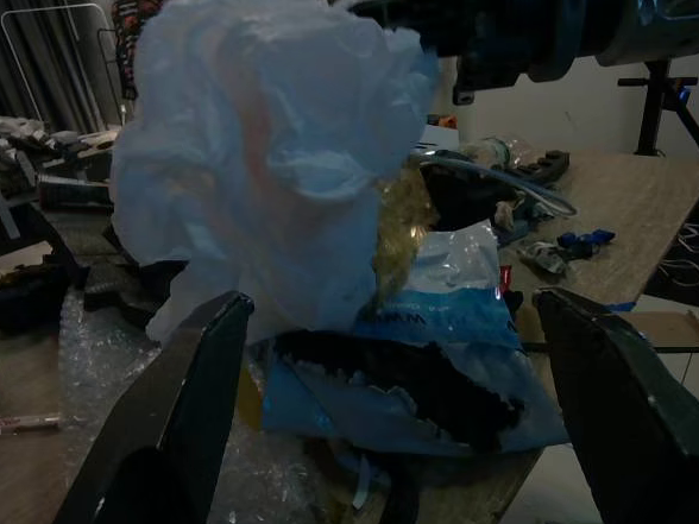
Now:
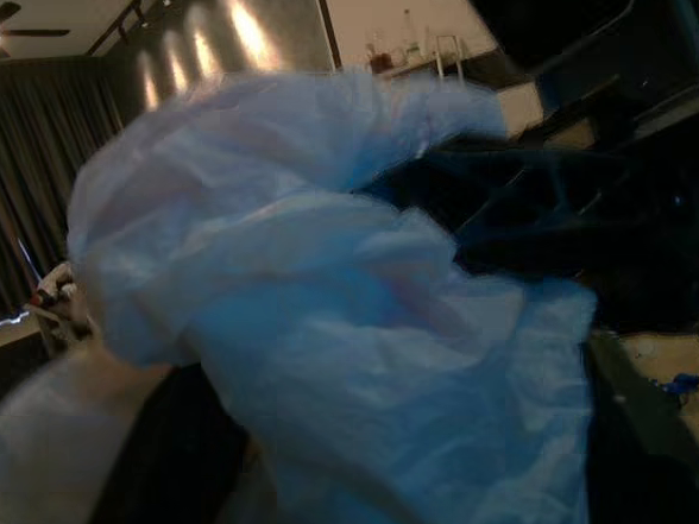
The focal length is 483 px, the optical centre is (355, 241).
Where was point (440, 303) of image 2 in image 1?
moved
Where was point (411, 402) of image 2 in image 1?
moved
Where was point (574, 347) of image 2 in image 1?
moved
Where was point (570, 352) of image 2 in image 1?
moved
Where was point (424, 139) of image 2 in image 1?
moved
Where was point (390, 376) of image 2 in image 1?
moved
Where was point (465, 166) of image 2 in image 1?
moved
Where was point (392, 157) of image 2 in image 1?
moved
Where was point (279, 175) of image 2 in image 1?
moved
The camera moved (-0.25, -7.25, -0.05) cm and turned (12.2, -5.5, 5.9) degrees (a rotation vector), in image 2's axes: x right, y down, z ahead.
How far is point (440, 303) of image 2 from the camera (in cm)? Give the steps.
Same point in image 1: it moved, so can't triangulate
Depth ≈ 7.0 cm
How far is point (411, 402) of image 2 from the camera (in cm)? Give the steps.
Same point in image 1: it moved, so can't triangulate
Depth ≈ 6.3 cm
